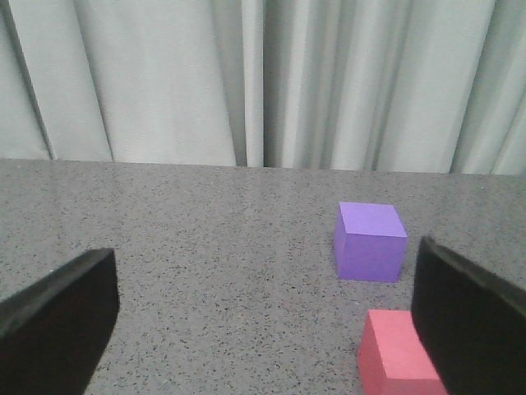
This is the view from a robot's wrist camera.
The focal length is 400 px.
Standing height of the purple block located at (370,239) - 0.061 meters
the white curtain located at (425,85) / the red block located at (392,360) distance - 0.448 meters
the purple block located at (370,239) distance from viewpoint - 0.400 meters
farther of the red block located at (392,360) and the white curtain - the white curtain
